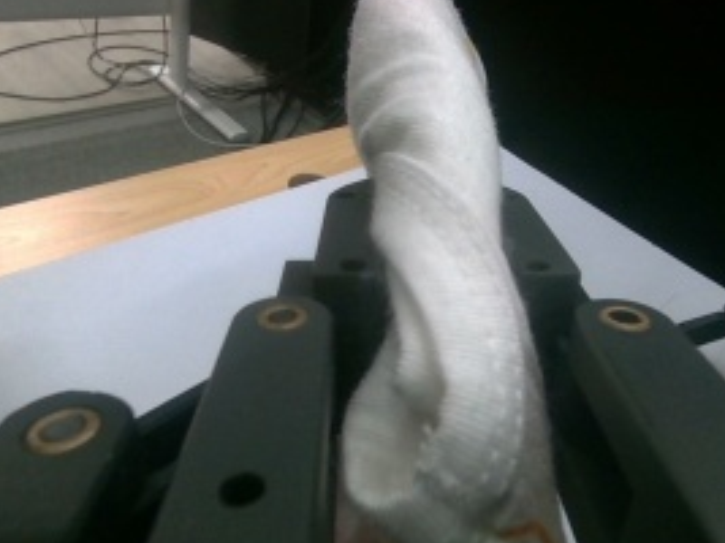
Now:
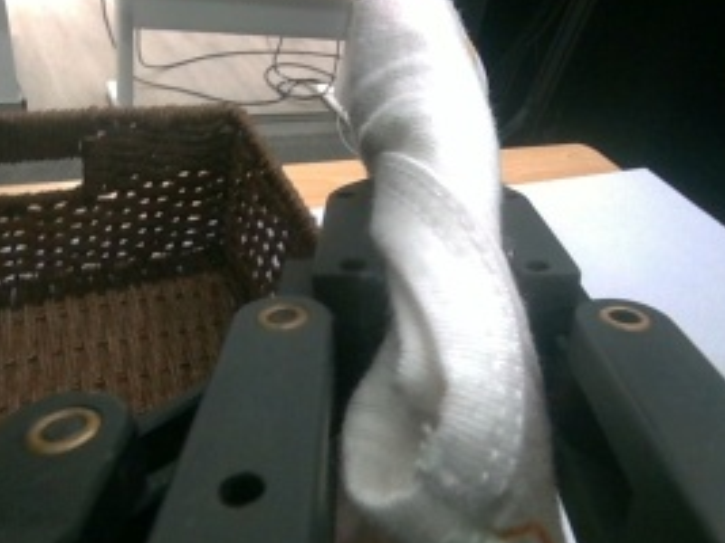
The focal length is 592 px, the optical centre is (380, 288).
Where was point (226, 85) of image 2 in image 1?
[43, 80]
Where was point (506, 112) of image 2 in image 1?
hidden
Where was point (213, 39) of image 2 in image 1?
[19, 28]
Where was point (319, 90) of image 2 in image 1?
[153, 73]
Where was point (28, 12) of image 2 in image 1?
out of view
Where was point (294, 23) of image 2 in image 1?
[105, 1]
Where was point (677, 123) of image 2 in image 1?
[519, 69]
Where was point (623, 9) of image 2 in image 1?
out of view
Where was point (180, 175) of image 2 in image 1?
out of view
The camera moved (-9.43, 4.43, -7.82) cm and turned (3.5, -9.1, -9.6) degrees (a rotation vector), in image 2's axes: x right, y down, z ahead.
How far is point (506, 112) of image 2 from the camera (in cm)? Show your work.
Match in image 1: hidden, so can't triangulate
Estimated depth ≈ 185.6 cm
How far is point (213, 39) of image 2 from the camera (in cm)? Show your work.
Match in image 1: (19, 28)
Lens distortion: small
With the camera's turn undone = (19, 28) rotated by (-3.5, 9.1, 9.6) degrees = (184, 43)
Parallax in x = 184 - 213 = -29 px
Pixels from centre = 184 - 380 = -196 px
Depth = (focal length · move right - pixels from centre · move ahead) / parallax = (592 · (-9.43) - (-196) · (-7.82)) / (-29) = (-5582.56 - 1532.72) / (-29) = -7115.28 / (-29) = 245.4 cm
